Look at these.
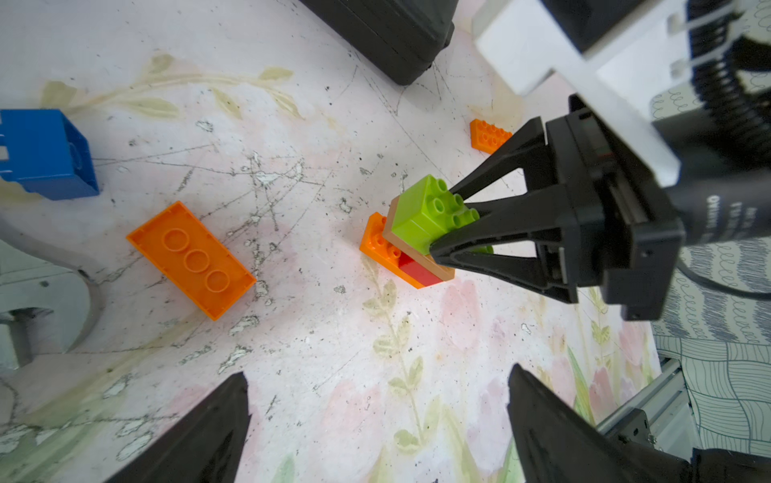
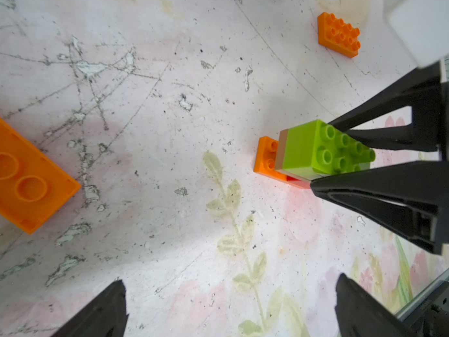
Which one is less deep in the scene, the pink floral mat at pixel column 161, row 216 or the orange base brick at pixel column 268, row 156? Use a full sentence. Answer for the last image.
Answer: Comparing the pink floral mat at pixel column 161, row 216 with the orange base brick at pixel column 268, row 156, the nearer to the camera is the pink floral mat.
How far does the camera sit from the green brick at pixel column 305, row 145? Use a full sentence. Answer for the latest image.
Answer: Seen from the camera, the green brick at pixel column 305, row 145 lies at a depth of 15.0 cm.
